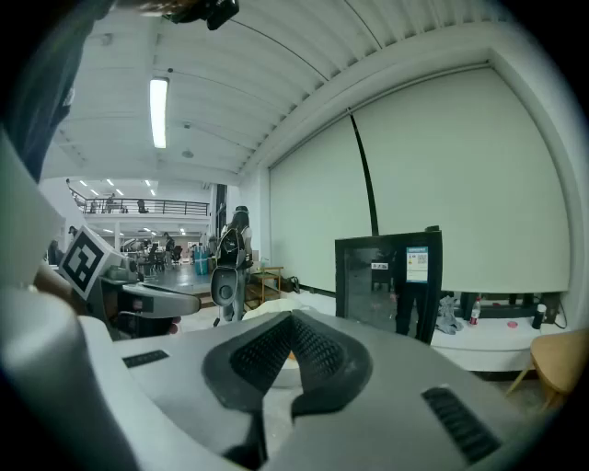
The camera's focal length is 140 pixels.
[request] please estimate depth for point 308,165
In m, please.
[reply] 1.757 m
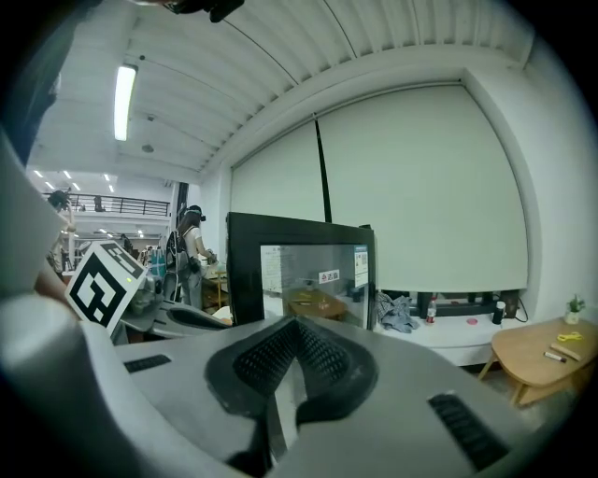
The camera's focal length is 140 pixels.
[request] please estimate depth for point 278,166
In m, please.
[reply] 1.658 m
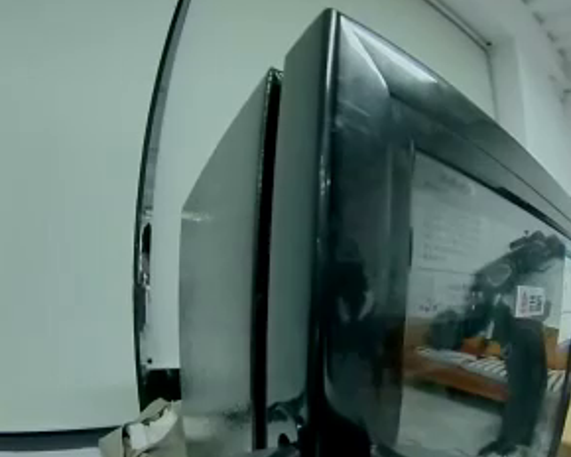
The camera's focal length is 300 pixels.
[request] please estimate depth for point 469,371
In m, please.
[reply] 0.111 m
